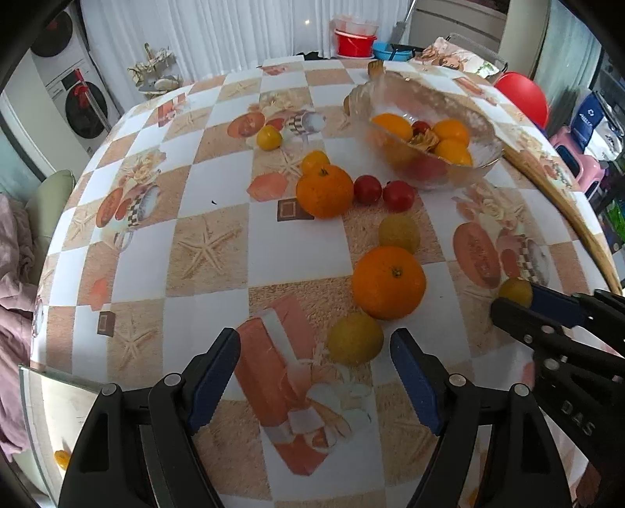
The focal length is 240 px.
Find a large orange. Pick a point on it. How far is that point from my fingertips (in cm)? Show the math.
Where the fingertips would meet: at (314, 329), depth ≈ 13.1 cm
Large orange: at (387, 279), depth ≈ 10.9 cm
Forward = object depth − fingertip depth = 10.9 − 13.1 = -2.2 cm
Right of the fingertips ≈ 3.4 cm
Down from the fingertips ≈ -2.9 cm
Straight-line distance = √(forward² + right² + down²) = √((-2.2)² + 3.4² + (-2.9)²) = 5.0 cm
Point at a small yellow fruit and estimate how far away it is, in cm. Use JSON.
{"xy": [356, 337], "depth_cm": 10.9}
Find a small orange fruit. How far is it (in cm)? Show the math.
Location: (324, 191)
Edges: (300, 204), (352, 180)
Span in the image = √((352 − 300)² + (204 − 180)²) = 57 px
True span ≈ 3.6 cm
Distance = focal length × true span ÷ span in the image = 240 × 3.6 ÷ 57 = 15.2 cm
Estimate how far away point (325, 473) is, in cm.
9.5
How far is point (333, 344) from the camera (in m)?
0.115
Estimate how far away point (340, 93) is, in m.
0.239
